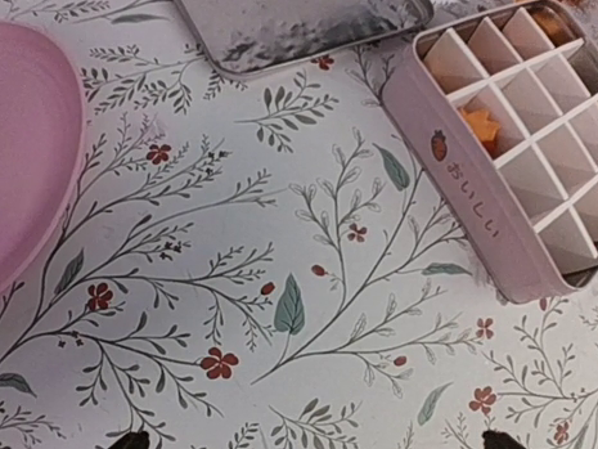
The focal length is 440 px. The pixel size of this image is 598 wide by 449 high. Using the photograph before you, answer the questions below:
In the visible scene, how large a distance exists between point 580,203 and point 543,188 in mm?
52

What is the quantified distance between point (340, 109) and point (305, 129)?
0.028m

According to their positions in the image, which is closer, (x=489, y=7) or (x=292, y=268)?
(x=292, y=268)

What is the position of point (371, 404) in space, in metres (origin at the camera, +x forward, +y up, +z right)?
(0.232, -0.102, 0.040)

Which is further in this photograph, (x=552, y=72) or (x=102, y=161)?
(x=552, y=72)

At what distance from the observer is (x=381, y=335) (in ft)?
0.801

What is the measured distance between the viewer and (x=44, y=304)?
21.6 cm

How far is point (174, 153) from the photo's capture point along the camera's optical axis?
0.253 m

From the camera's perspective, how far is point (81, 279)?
22.4 cm

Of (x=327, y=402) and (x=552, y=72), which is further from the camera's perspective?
(x=552, y=72)

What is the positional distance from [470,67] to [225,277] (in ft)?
0.639

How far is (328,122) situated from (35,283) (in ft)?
0.668

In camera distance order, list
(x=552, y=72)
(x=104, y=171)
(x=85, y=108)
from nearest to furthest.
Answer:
1. (x=85, y=108)
2. (x=104, y=171)
3. (x=552, y=72)

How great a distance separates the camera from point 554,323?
266mm

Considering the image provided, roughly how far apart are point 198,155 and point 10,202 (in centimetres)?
11.9

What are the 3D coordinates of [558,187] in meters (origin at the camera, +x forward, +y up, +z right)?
(0.233, 0.024, 0.157)

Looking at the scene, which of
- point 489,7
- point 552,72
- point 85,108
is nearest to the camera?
point 85,108

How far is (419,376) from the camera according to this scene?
0.241m

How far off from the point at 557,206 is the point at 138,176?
0.250m

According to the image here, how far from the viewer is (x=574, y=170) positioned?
0.257m

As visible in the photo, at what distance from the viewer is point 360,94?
11.26 inches

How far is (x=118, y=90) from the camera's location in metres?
0.258

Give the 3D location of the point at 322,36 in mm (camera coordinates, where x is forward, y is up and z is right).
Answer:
(292, 133, 16)
